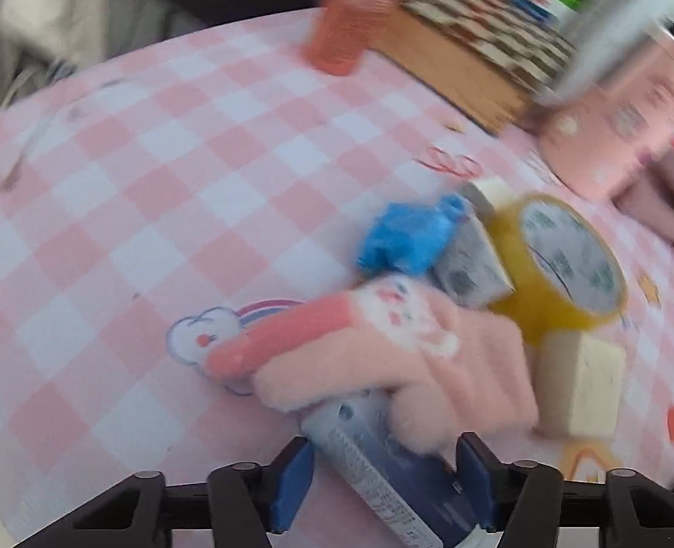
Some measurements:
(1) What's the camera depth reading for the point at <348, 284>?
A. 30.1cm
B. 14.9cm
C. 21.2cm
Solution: C
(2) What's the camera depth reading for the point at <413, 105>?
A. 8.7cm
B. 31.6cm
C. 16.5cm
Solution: B
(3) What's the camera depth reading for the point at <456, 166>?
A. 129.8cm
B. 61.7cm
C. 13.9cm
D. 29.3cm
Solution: D
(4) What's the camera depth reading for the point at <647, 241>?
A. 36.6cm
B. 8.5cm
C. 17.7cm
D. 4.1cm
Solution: A
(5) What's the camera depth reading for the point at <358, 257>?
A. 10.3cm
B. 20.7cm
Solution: B
